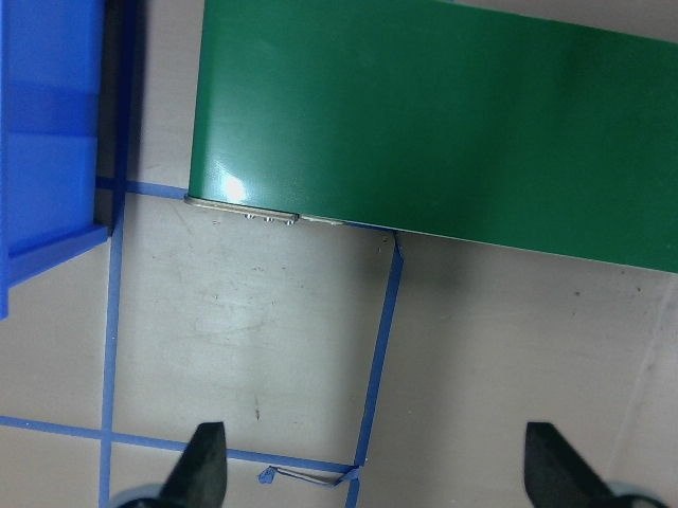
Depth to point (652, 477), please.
About 48 cm.

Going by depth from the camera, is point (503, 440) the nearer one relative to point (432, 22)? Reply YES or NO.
NO.

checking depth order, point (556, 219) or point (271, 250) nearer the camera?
Point (556, 219).

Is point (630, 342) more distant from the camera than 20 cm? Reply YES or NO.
YES.

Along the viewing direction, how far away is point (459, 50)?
About 32 cm.

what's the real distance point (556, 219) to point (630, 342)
About 18 cm.

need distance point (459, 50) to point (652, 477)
About 45 cm.

